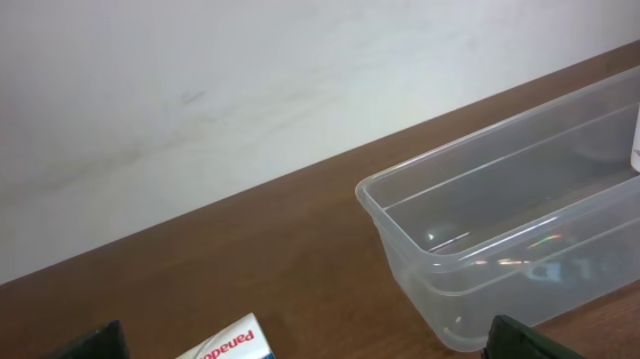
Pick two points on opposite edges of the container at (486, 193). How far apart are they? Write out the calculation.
Real size ≈ 15.1 cm
Edge pixels: (507, 120), (585, 302)
Size in the image = √((585 - 507)² + (302 - 120)²) = 198 px
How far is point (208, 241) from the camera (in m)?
0.522
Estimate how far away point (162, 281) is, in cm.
47.0
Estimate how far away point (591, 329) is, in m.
0.248
